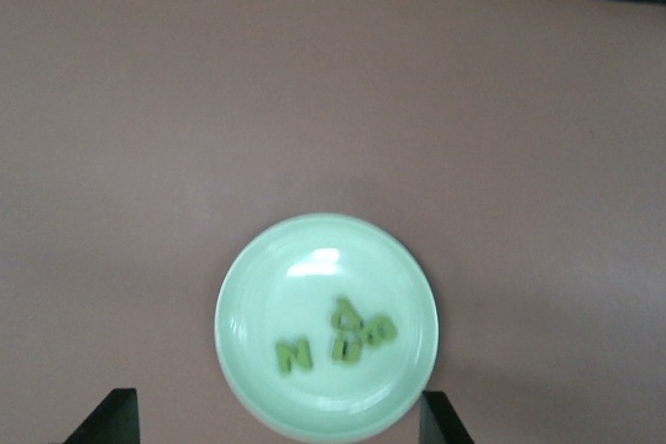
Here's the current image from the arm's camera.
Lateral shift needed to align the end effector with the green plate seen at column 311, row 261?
12 mm right
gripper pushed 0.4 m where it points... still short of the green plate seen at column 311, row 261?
No
